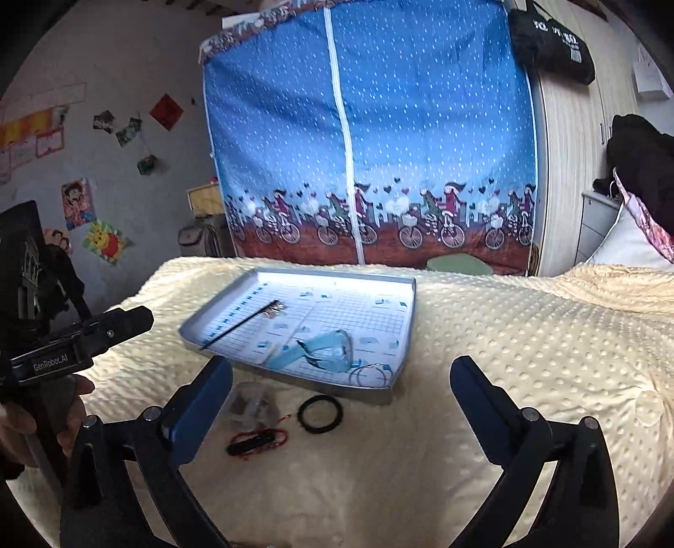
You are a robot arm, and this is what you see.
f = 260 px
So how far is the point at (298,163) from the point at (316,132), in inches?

approx 6.4 inches

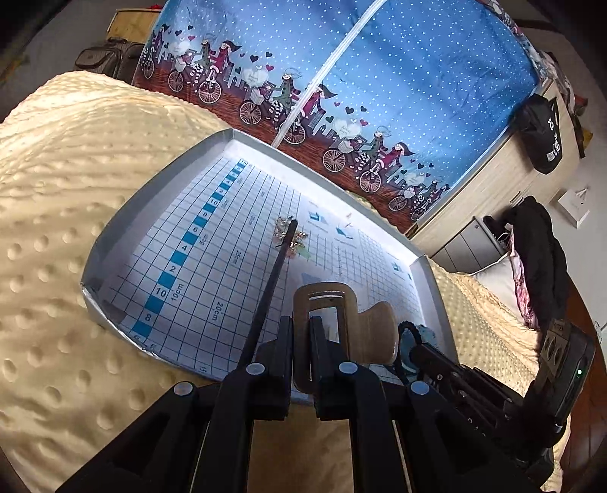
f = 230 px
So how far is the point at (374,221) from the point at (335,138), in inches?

approx 23.4 inches

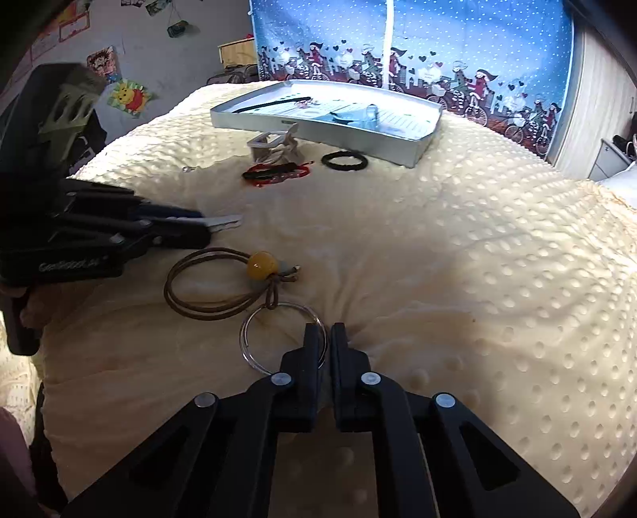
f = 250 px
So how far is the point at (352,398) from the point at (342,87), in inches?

approx 21.4 inches

